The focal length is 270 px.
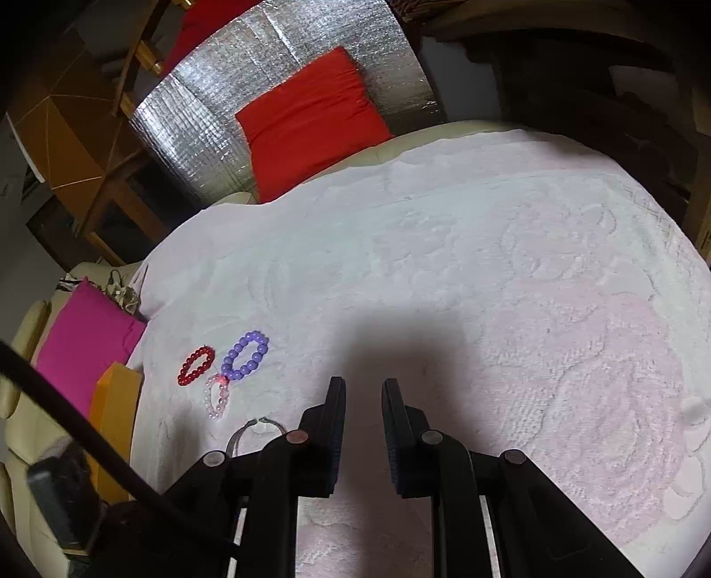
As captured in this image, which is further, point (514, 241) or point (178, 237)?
point (178, 237)

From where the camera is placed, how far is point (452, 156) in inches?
12.44

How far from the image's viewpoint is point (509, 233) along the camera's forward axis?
0.21 metres

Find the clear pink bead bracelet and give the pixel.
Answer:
(218,396)

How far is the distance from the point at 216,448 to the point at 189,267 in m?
0.48

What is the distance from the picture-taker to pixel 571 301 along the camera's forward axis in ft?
0.49

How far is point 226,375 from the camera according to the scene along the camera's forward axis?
25.0cm

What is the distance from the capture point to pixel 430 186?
0.29m

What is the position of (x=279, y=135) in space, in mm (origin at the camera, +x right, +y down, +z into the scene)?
(-224, -501, 629)

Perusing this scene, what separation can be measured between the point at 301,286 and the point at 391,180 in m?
0.19

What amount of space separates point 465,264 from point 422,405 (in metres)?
0.12

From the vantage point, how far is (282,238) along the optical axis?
386 mm

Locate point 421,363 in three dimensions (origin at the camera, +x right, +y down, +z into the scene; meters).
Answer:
(0.042, 0.035, 0.182)

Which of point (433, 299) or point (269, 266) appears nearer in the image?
point (433, 299)

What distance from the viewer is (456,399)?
6.14 inches

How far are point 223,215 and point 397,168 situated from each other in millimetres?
443

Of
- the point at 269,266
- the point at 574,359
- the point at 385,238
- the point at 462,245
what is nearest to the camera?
the point at 574,359

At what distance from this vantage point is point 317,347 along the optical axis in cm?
22.7
